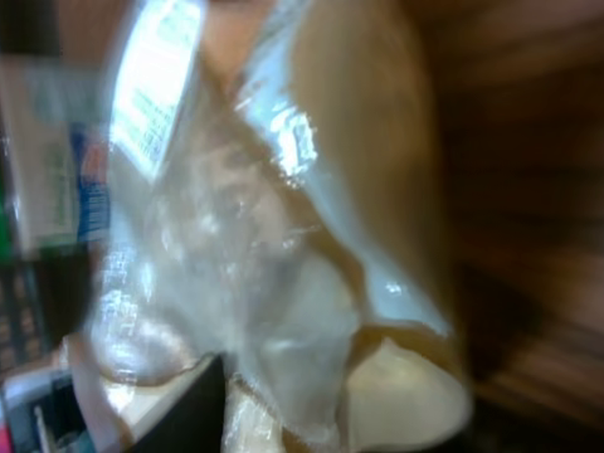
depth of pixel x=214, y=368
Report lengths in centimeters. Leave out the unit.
8.3

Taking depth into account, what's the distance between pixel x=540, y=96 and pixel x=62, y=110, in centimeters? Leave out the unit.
13.0

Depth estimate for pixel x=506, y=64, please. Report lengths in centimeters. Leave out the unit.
6.5

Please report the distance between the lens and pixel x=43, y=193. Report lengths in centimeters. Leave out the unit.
12.6

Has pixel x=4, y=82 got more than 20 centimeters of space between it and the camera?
No.

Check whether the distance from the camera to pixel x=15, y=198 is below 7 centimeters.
No.

